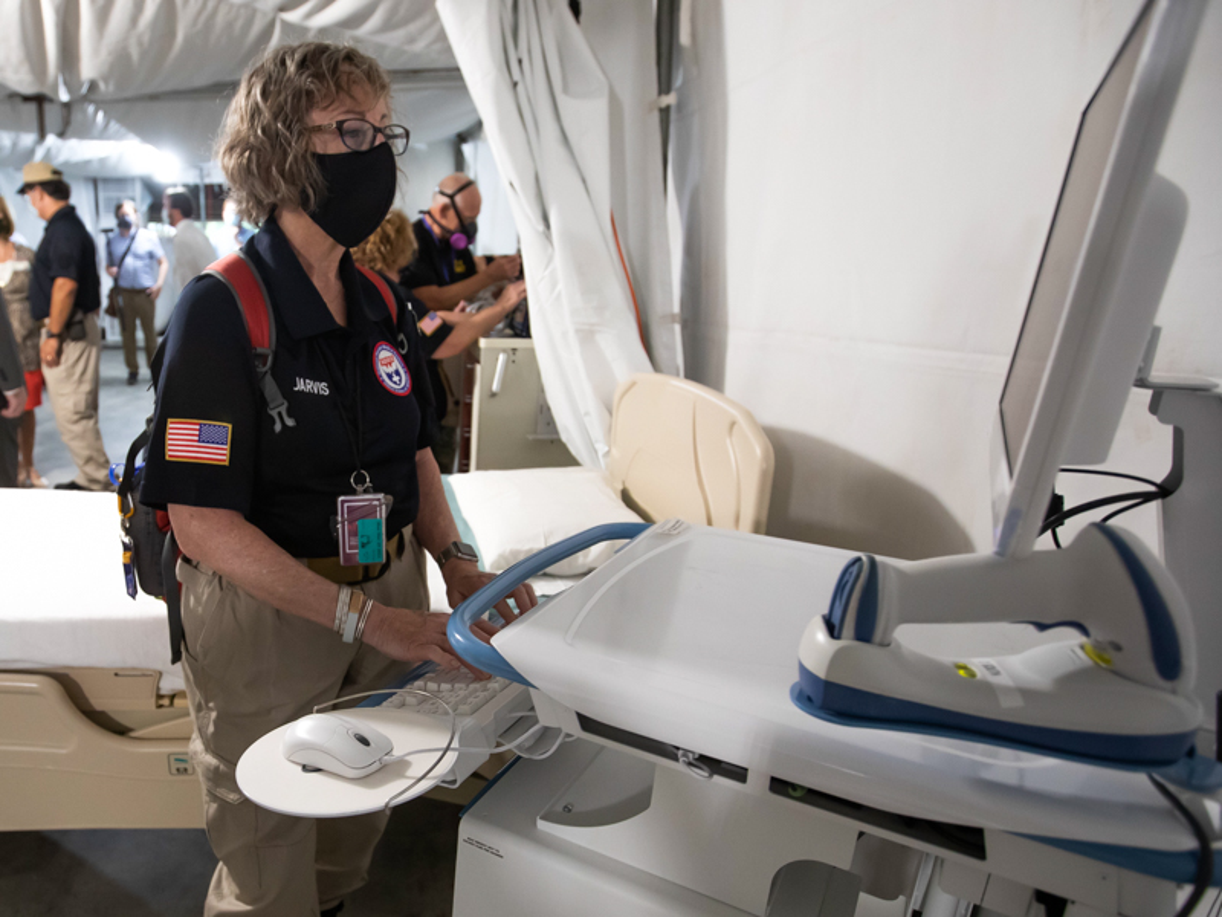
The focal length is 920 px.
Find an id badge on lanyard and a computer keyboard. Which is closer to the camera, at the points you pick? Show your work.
Id badge on lanyard: pixel (362, 524), depth ~ 131.4 cm
Computer keyboard: pixel (469, 709), depth ~ 110.2 cm
Compare the depths: 110.2 < 131.4
Answer: computer keyboard
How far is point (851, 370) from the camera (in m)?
1.832
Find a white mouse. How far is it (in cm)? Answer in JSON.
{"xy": [335, 745], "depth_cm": 98.0}
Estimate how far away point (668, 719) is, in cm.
86.5
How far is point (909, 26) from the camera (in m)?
1.609
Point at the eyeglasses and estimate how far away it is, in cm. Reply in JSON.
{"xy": [365, 135], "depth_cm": 131.0}
